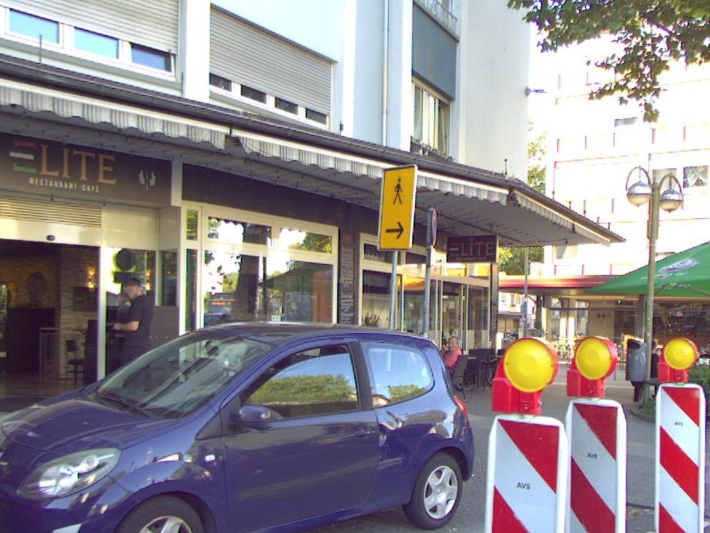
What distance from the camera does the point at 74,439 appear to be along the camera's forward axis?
13.3ft

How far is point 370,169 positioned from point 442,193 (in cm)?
360

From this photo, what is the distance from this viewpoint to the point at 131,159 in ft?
33.8

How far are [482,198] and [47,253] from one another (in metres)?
10.3

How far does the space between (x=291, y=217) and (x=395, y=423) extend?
7.65 m

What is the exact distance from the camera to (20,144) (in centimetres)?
929

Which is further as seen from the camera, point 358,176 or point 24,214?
point 358,176

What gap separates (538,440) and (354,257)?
5462 mm

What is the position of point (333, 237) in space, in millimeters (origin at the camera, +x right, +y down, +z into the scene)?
(-386, -470, 13481)

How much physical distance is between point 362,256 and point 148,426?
10.4 m

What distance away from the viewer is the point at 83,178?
9816mm

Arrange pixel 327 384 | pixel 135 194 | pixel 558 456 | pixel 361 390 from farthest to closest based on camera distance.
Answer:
pixel 135 194, pixel 558 456, pixel 327 384, pixel 361 390

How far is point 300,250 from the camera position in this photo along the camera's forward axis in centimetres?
1271

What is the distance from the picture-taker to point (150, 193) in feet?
34.3

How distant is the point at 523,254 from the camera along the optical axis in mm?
57353

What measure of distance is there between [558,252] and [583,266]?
1.45 meters

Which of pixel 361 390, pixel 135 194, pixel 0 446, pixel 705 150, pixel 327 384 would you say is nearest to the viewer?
pixel 0 446

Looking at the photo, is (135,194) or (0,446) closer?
(0,446)

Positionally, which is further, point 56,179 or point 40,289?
point 40,289

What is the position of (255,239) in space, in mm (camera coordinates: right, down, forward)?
(-1627, -409, 12408)

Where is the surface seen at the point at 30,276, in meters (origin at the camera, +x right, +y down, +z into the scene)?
(-7.77, 0.25, 18.10)

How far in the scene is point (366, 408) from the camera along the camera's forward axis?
509 centimetres

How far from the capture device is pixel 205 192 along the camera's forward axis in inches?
437
